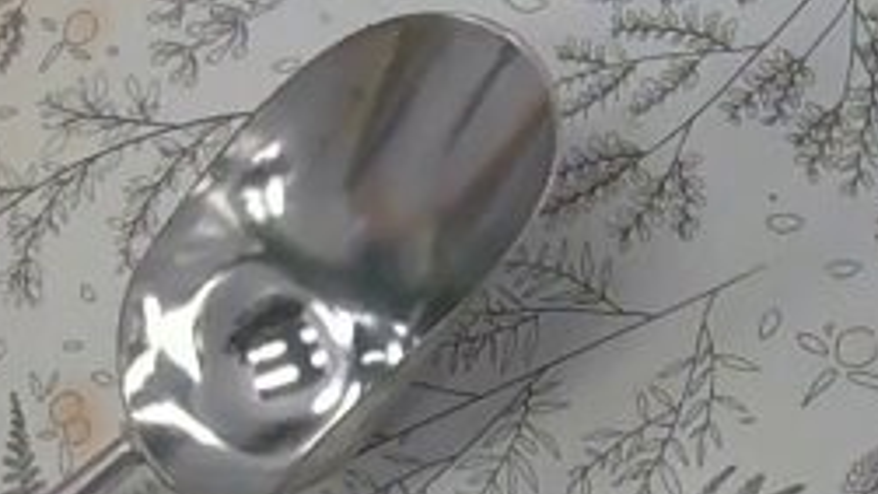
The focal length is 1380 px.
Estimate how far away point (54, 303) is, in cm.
32.7
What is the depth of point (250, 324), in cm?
27.0
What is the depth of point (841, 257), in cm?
27.0
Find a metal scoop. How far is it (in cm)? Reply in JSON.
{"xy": [376, 190], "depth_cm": 25.0}
